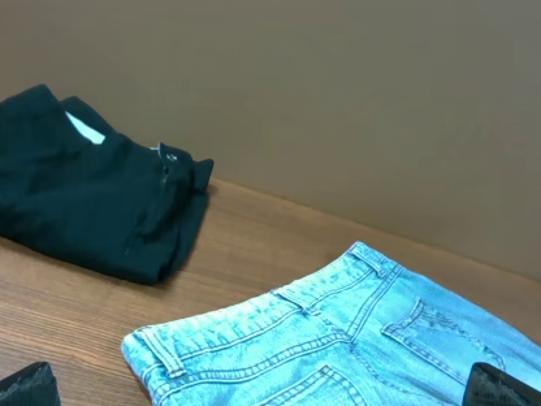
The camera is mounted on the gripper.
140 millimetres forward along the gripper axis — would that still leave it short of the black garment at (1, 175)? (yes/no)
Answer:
Yes
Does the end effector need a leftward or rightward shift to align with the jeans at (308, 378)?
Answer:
Right
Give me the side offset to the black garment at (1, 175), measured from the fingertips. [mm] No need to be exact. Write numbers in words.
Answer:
Two hundred fifty-nine millimetres to the left
